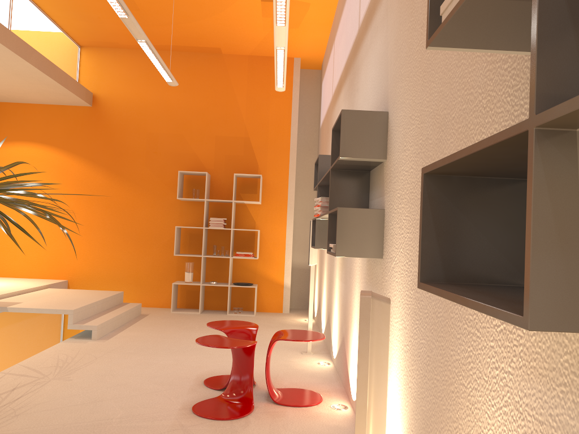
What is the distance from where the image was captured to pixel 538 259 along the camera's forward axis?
61cm

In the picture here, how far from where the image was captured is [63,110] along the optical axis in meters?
7.49

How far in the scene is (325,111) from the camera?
680 centimetres

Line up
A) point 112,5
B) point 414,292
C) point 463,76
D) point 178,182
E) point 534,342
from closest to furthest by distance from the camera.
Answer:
point 534,342
point 463,76
point 414,292
point 112,5
point 178,182

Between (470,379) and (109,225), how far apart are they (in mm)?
6819

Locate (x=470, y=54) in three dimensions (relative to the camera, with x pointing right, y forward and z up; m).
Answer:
(0.55, 1.53, 0.50)

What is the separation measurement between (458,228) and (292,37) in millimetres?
6241

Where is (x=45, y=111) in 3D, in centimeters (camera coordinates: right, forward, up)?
(-364, 748, 157)

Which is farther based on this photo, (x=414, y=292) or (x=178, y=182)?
(x=178, y=182)

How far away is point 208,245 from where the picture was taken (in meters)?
7.46

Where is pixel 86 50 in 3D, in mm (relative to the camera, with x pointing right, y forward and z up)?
(-3051, 7527, 2508)

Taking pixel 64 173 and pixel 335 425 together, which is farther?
pixel 64 173

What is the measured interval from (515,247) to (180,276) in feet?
22.1

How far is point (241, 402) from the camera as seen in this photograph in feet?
11.0

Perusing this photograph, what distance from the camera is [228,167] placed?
24.6 feet

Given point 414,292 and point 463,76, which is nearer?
point 463,76

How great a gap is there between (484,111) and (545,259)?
89cm

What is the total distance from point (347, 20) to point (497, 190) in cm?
407

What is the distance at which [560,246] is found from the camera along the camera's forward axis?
0.61 m

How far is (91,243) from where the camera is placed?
24.4 ft

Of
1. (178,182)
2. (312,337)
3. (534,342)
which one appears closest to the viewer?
(534,342)

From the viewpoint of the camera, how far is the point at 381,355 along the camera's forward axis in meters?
1.31

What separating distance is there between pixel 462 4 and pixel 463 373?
1036mm
